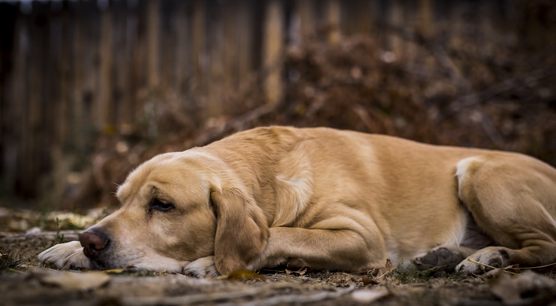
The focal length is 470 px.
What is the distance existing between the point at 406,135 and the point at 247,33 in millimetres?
3148

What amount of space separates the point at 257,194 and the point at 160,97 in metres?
5.03

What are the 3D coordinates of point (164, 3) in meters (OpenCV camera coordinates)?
(-1.86, -2.46, 7.76)

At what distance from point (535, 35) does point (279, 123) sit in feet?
14.1

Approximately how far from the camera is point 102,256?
8.79 feet

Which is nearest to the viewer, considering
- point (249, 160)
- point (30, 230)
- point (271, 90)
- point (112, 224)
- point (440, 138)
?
point (112, 224)

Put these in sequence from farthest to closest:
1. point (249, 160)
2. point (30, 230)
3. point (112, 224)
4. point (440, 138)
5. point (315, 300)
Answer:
1. point (440, 138)
2. point (30, 230)
3. point (249, 160)
4. point (112, 224)
5. point (315, 300)

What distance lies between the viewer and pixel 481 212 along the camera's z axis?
3543 mm

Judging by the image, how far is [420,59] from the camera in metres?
7.05

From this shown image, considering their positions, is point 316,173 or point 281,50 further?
point 281,50

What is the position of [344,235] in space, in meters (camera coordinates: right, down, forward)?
(0.44, 0.54, 3.09)

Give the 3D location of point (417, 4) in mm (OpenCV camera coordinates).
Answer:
(2110, -2253, 7145)

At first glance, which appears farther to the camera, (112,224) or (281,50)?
(281,50)

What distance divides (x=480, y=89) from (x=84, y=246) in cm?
605

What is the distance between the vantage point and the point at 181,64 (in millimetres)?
7742

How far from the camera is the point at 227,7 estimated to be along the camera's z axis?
754 centimetres

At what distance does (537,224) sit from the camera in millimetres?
3387

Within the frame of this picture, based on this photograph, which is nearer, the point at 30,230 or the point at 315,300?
the point at 315,300

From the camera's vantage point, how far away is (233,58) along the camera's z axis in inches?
297

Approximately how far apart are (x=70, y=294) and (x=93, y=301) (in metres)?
0.17

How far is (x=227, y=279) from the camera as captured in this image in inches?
101

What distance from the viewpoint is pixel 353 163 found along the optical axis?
3.60m

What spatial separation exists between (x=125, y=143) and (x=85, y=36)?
7.66 feet
